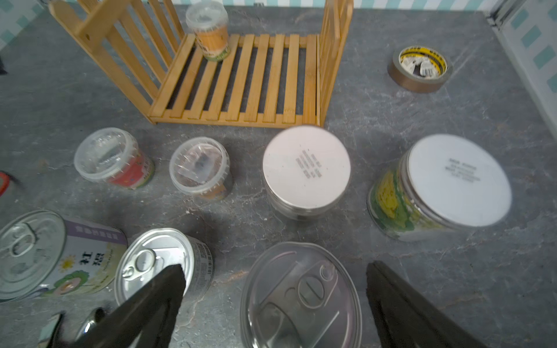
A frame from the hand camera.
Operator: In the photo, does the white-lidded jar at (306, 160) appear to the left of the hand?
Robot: no
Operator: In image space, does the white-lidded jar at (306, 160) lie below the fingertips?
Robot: No.
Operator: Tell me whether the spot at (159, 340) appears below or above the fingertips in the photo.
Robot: The spot at (159, 340) appears below the fingertips in the photo.
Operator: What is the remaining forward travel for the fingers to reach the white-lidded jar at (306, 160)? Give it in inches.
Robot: It's 4.4 in.
